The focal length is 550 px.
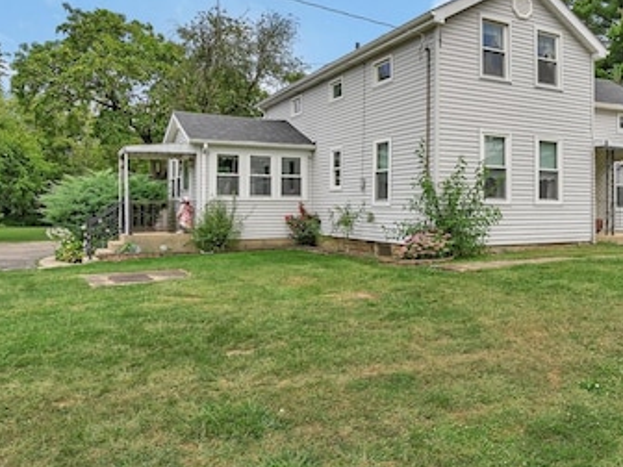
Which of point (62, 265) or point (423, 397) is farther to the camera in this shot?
point (62, 265)

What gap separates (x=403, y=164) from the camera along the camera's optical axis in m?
12.3

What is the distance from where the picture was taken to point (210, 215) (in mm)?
14676

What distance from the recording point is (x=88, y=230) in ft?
48.0

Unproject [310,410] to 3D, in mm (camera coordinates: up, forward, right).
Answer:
(-1163, 3819, 26)

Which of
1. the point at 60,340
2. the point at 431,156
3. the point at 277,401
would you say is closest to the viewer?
the point at 277,401

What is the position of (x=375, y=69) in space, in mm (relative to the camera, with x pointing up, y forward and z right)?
(4087, 13471, 1622)

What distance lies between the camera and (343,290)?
8.07m

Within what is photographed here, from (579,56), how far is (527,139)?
278 centimetres

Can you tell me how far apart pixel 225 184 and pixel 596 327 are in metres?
11.5

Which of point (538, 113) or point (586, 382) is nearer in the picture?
point (586, 382)

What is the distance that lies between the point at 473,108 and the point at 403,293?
228 inches

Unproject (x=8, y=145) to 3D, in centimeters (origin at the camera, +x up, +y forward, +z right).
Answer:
(365, 2492, -1179)

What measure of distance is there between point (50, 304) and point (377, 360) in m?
4.93

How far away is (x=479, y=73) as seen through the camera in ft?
37.7

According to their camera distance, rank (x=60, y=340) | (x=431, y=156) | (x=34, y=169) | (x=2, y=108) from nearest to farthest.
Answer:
(x=60, y=340) < (x=431, y=156) < (x=34, y=169) < (x=2, y=108)

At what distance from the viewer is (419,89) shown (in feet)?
38.2

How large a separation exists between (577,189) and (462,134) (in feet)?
12.1

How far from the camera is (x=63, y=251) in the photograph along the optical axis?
14410 millimetres

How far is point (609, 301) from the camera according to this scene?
6.29 metres

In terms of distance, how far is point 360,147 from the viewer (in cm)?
1400

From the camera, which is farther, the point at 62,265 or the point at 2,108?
the point at 2,108

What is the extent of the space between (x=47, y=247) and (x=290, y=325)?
16338 millimetres
